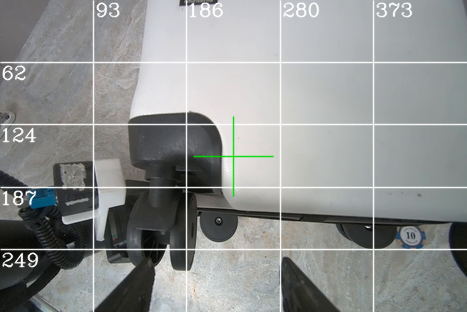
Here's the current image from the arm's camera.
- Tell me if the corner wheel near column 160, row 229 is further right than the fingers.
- No
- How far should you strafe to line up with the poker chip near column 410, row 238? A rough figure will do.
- Right 0.31 metres
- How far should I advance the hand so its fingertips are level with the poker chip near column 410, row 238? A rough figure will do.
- 0.13 metres
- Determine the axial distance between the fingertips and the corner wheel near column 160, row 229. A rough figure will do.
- 0.02 metres
